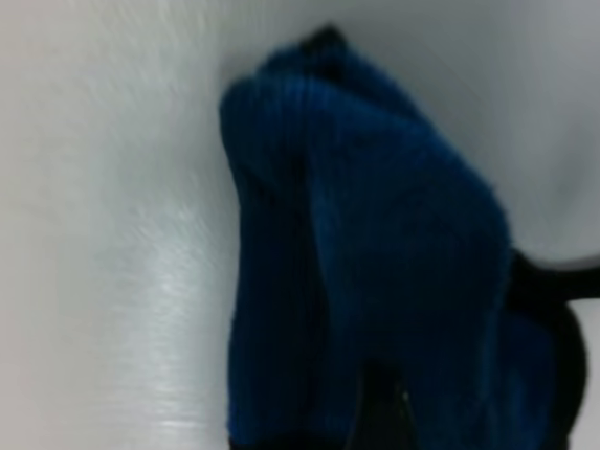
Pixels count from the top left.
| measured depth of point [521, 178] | 17.6 cm. |
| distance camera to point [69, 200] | 15.8 cm. |
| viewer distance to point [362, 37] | 15.5 cm. |
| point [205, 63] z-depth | 14.9 cm. |
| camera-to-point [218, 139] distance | 15.8 cm. |
